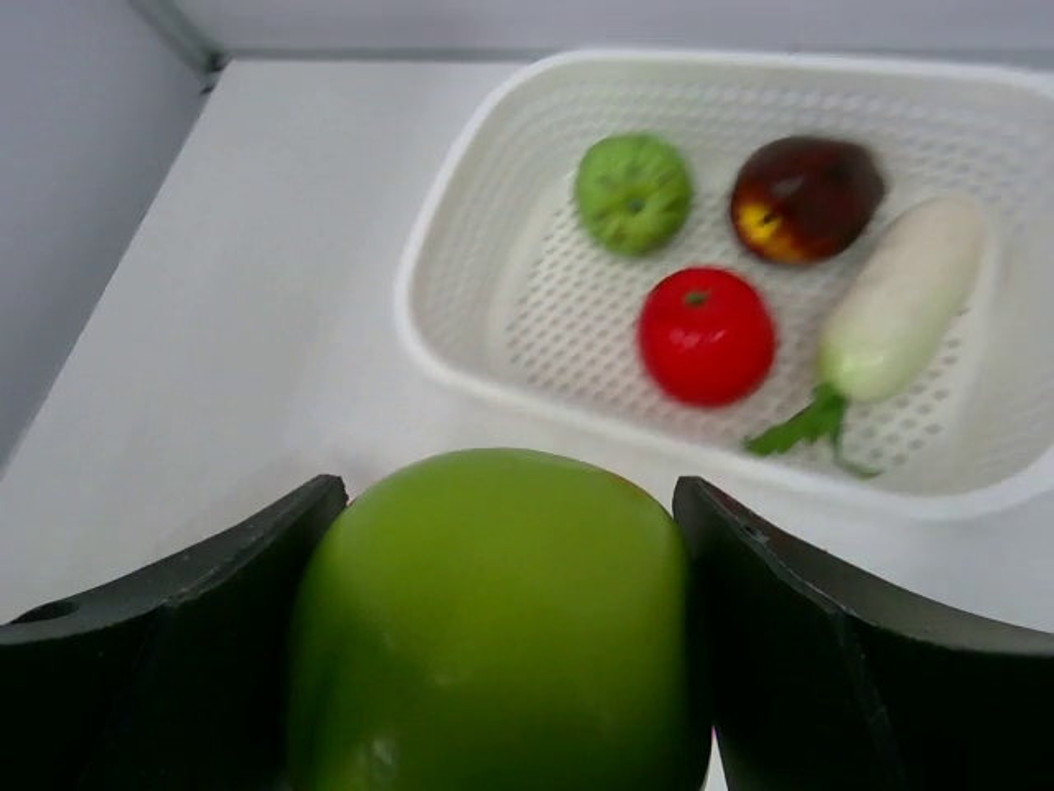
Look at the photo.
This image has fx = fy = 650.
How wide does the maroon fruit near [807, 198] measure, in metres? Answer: approximately 0.078 m
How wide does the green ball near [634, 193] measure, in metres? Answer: approximately 0.072 m
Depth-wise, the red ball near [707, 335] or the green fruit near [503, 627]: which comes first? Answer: the green fruit
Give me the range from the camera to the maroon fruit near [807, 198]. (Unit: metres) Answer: approximately 0.346 m
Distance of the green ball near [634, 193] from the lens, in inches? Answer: approximately 15.2 in
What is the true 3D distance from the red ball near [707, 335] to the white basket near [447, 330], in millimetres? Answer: approximately 164 mm
